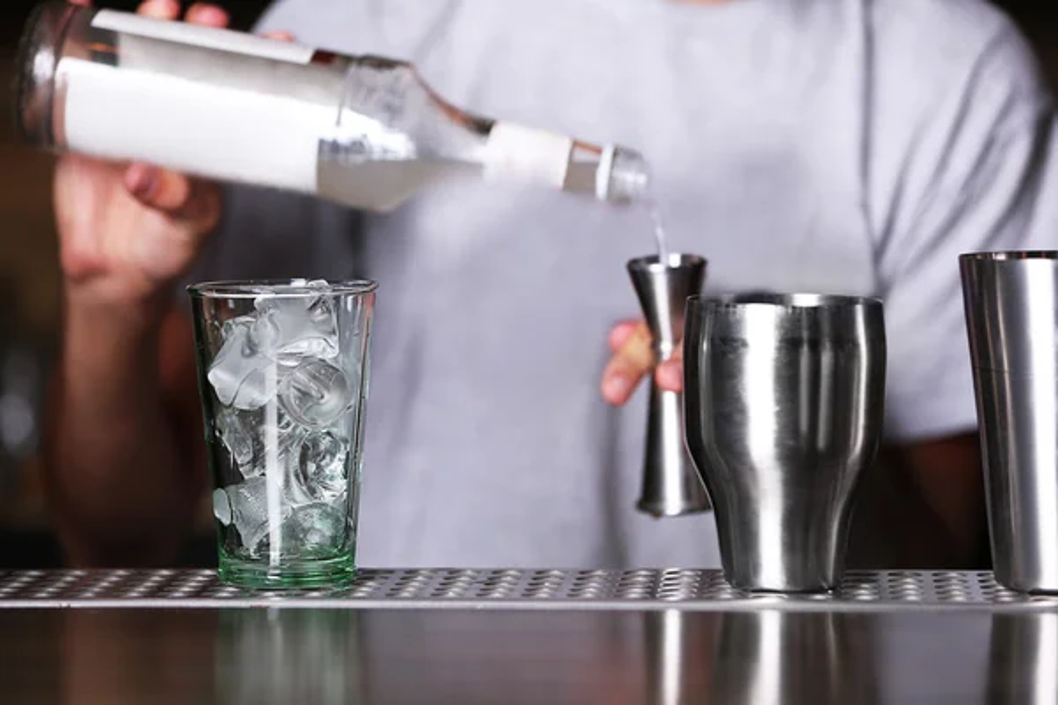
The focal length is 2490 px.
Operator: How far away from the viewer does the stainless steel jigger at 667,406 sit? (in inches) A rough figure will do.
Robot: 52 in
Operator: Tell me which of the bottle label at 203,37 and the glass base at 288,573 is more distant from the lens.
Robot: the bottle label
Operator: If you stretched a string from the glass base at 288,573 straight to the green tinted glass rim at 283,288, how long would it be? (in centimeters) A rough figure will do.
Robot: 12 cm
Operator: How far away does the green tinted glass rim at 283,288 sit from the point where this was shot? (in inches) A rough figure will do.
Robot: 42 in
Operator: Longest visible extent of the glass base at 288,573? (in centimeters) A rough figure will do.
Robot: 6 cm
